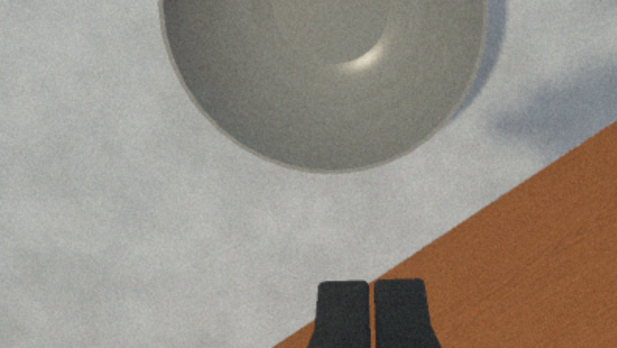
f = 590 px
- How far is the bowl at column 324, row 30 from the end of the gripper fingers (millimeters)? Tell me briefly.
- Roughly 307 millimetres.
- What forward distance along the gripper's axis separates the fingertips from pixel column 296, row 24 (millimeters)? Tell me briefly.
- Around 306 millimetres to go.
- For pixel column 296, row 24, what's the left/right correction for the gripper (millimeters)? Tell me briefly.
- Should be 45 millimetres to the left.
